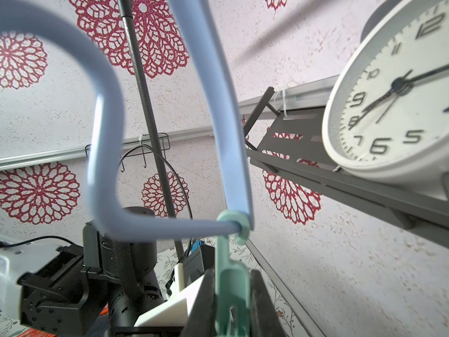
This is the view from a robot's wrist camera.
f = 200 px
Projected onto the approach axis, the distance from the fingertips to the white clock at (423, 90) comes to 42 mm.
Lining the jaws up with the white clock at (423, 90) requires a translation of 94 mm right and 78 mm up.
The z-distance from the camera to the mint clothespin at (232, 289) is 77 mm.
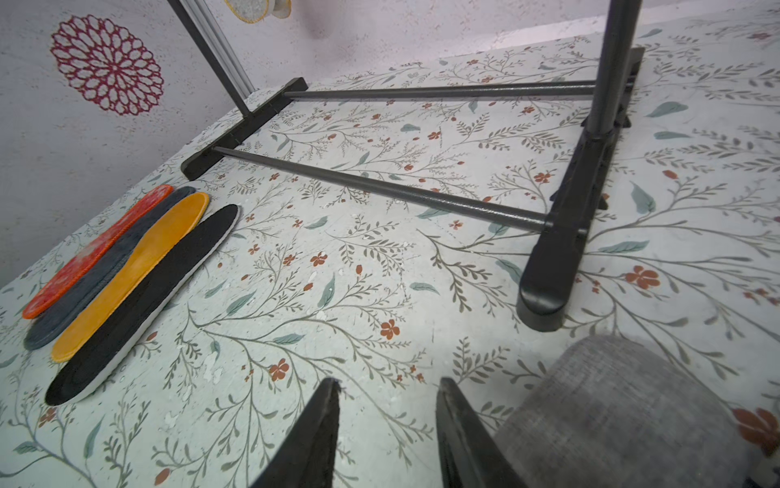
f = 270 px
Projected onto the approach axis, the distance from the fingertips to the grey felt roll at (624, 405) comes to 10 mm.
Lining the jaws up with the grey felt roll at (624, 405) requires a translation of 98 mm right and 20 mm down.
